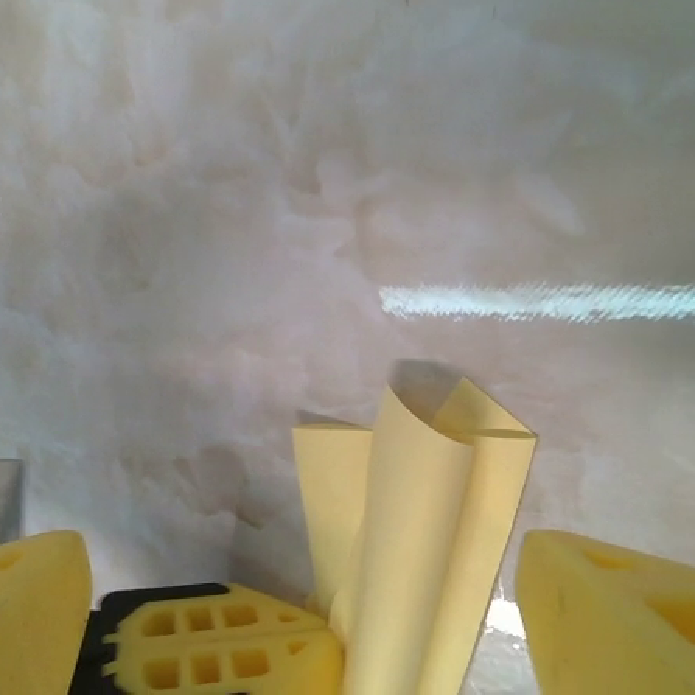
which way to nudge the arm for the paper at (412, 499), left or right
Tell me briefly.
Confirmed: right.
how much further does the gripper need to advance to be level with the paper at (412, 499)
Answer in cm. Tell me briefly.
About 5.6 cm, forward only.
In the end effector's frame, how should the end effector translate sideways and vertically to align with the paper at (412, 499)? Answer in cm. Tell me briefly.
Move 2.9 cm right and 3.8 cm down.
